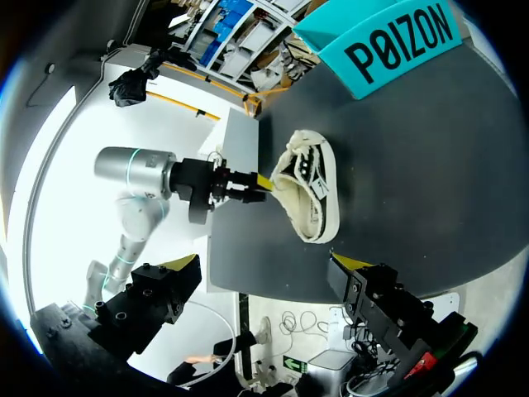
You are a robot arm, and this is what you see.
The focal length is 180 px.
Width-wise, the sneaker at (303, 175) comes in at 12 centimeters.
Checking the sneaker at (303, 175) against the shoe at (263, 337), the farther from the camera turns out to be the shoe.
